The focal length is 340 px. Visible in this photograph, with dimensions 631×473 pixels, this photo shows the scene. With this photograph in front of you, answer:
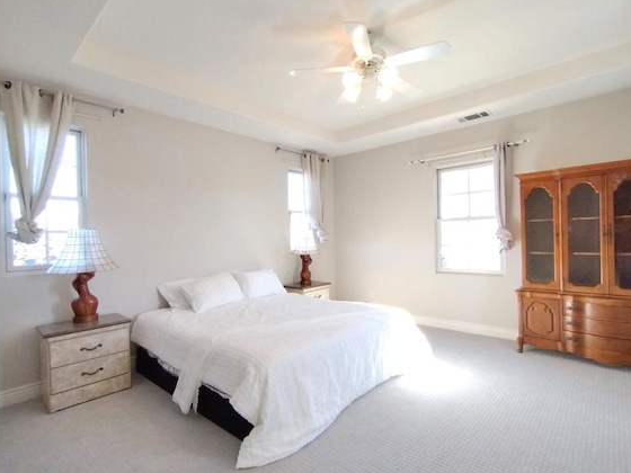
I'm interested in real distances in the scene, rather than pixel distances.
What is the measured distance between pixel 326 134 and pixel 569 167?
9.57ft

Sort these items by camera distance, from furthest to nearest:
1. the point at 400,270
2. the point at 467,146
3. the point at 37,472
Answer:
1. the point at 400,270
2. the point at 467,146
3. the point at 37,472

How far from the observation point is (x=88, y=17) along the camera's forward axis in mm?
2172

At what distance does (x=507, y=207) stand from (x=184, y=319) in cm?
369

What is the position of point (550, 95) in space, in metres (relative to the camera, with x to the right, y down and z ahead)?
(2.35, -1.41, 3.29)

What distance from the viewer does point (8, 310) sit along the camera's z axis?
9.23ft

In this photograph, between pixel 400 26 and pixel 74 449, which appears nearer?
pixel 74 449

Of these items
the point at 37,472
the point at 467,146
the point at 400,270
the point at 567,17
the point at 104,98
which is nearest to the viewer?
the point at 37,472

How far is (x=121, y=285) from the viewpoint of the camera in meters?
3.37

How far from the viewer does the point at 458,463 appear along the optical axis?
73.1 inches

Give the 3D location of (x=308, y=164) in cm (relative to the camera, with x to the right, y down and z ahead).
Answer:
(-10, -109, 515)

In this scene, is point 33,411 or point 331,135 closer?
point 33,411

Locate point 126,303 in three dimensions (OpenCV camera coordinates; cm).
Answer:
(-185, 66, 340)

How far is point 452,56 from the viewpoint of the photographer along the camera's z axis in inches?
116

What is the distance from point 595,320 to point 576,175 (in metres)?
1.39

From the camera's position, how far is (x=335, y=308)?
3298mm

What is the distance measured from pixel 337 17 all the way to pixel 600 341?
11.7 ft

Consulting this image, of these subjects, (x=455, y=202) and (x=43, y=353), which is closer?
(x=43, y=353)

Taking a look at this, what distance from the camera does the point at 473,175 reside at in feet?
13.9

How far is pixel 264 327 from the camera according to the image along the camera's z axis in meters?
2.67

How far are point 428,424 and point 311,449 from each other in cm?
83

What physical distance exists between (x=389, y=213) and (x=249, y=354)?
135 inches

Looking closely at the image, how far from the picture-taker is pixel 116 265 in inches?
124
